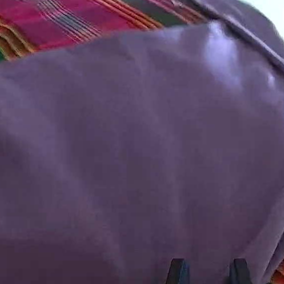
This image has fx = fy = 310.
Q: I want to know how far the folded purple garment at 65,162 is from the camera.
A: 0.144 meters
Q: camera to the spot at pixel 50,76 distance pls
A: 0.175 meters
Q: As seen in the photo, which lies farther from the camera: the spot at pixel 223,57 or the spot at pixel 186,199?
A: the spot at pixel 223,57
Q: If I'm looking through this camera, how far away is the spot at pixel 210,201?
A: 0.156 meters
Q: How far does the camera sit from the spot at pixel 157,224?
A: 0.142 meters
